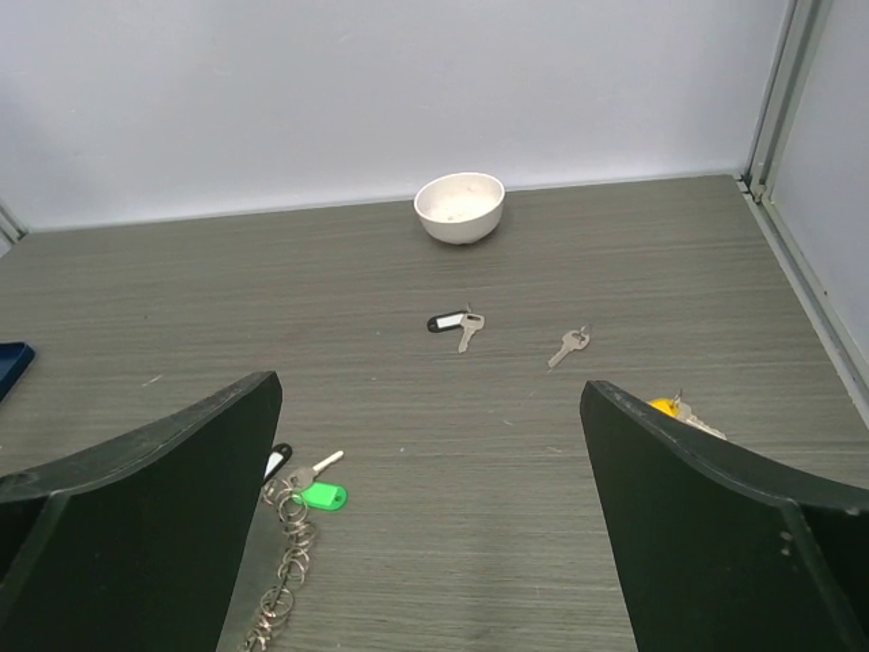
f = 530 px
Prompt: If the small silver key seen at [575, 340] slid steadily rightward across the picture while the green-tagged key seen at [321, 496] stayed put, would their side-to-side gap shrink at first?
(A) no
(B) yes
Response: (A)

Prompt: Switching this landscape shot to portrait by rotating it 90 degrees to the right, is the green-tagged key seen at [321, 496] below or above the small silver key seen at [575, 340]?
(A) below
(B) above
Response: (B)

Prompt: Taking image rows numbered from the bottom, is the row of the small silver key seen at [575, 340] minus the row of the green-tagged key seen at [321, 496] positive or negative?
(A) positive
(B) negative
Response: (A)

